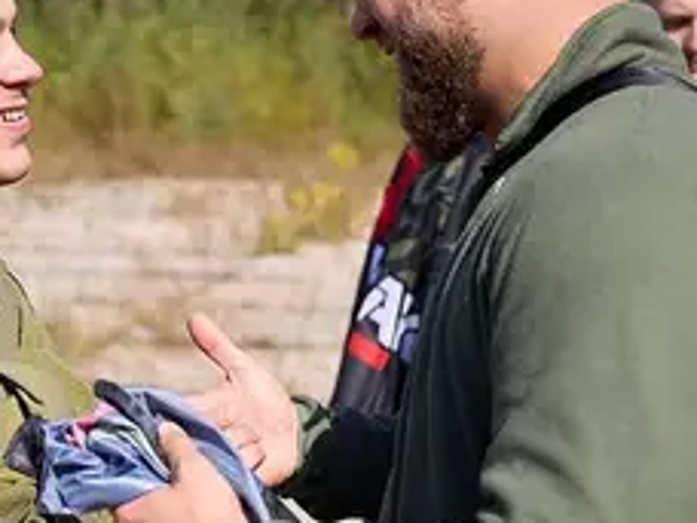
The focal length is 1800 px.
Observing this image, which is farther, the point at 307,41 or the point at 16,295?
the point at 307,41

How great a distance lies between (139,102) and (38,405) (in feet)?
78.7

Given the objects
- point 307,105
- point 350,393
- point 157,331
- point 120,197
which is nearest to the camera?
point 350,393

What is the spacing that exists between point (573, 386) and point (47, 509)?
656mm

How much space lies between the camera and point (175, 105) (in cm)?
2585

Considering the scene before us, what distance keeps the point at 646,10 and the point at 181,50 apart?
2559 cm

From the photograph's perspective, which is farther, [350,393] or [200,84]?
[200,84]

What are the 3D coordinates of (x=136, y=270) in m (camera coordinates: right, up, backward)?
(-1.64, -0.07, -13.78)

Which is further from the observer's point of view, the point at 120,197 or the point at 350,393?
the point at 120,197

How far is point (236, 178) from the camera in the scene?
2165 cm

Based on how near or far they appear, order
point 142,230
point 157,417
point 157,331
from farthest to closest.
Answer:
point 142,230 → point 157,331 → point 157,417

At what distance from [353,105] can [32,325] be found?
23.0 meters

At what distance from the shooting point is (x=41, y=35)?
29.5 meters

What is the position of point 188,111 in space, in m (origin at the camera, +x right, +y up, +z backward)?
(-2.28, 2.13, -25.58)

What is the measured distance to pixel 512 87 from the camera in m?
2.07

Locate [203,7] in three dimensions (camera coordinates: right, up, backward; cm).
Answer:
(-242, 420, -2998)

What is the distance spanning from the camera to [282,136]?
80.8ft

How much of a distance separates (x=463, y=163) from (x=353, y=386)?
0.53 m

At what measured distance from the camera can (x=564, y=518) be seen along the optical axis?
1.66 m

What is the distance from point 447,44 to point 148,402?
1.76 ft

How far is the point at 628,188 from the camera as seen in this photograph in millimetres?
1768

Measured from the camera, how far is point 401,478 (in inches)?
79.4

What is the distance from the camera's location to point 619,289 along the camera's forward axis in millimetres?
1704
